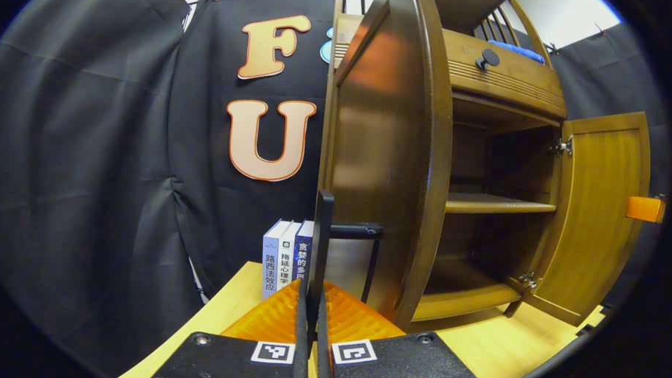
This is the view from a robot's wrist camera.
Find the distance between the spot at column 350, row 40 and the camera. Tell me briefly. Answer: The range from the camera to the spot at column 350, row 40 is 32.9 cm.
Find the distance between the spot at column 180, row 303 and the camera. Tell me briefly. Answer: The range from the camera to the spot at column 180, row 303 is 69.7 cm.
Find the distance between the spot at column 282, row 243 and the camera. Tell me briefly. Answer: The range from the camera to the spot at column 282, row 243 is 48.0 cm.
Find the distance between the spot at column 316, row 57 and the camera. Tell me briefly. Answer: The range from the camera to the spot at column 316, row 57 is 67.5 cm.
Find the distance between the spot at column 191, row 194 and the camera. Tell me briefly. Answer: The range from the camera to the spot at column 191, row 194 is 76.6 cm.
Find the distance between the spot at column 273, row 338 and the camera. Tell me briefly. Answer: The range from the camera to the spot at column 273, row 338 is 7.8 cm.
